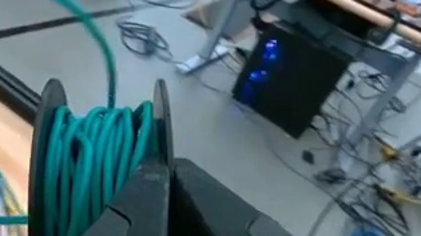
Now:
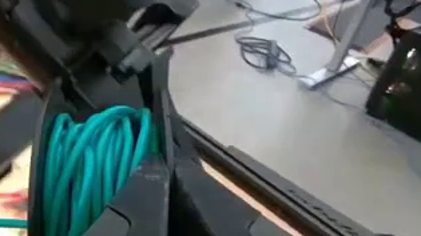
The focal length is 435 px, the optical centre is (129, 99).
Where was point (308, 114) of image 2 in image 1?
[182, 97]
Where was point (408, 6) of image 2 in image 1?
[269, 1]
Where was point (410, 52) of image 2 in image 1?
[270, 43]
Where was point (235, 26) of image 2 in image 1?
[117, 10]
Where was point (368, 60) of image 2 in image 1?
[236, 49]
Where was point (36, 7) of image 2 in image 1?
moved
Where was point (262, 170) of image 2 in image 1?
hidden
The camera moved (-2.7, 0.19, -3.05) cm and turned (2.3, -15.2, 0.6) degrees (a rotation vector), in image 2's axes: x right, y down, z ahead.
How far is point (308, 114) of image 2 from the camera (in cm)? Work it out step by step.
In image 1: (182, 97)
Lens distortion: small
With the camera's turn undone = (182, 97) rotated by (-2.3, 15.2, -0.6) degrees = (306, 114)
Disparity in x = 306 - 308 = -2 px, too small to triangulate
Estimated depth ≈ 219.3 cm
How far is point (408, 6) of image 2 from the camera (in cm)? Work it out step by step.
In image 1: (269, 1)
Lens distortion: small
With the camera's turn undone = (269, 1) rotated by (-2.3, 15.2, -0.6) degrees = (409, 5)
Disparity in x = 409 - 408 = 1 px, too small to triangulate
Estimated depth ≈ 225.1 cm
